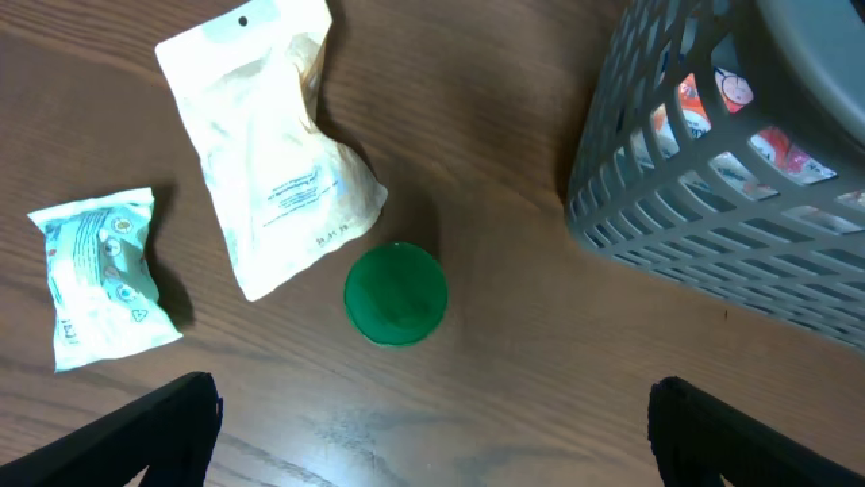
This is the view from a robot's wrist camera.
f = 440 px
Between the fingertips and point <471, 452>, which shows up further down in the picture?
point <471, 452>

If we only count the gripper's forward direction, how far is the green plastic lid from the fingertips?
165 millimetres

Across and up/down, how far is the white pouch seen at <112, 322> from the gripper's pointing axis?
217 millimetres left / 105 millimetres down

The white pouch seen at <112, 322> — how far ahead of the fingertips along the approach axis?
169 millimetres

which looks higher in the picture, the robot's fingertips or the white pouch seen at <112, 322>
the white pouch seen at <112, 322>

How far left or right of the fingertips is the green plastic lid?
24 millimetres left

